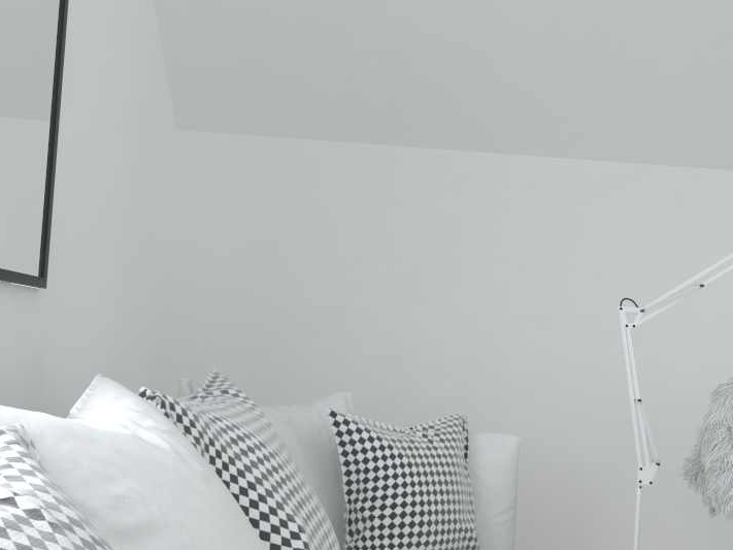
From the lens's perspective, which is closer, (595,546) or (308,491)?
(308,491)

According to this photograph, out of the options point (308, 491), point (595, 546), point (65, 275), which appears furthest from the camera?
point (595, 546)

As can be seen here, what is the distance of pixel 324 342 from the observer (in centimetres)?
295

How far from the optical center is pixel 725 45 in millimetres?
2604

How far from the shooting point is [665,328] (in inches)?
117

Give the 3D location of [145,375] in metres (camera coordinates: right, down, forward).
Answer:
(-0.66, 0.30, 2.75)

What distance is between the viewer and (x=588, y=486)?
2.92m

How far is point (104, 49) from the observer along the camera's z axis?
2.16m

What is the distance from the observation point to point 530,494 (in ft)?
9.56

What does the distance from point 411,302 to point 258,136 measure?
732 mm

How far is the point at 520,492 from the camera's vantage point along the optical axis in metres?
2.91

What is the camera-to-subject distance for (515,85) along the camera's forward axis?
2.76m

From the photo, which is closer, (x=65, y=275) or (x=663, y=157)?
(x=65, y=275)

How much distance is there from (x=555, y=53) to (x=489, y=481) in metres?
1.25

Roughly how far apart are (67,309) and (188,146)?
112 cm

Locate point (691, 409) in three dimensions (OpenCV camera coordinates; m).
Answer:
(1.06, 0.44, 2.94)

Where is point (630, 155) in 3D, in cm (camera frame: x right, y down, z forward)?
(86, -39, 297)

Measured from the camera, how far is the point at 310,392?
9.62ft

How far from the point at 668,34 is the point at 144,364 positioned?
1784 millimetres

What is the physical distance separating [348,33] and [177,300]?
1.00 m

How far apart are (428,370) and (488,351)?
0.20m

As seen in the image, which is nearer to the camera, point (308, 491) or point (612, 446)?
point (308, 491)

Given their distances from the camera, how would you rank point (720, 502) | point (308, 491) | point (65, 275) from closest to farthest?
point (308, 491) → point (65, 275) → point (720, 502)
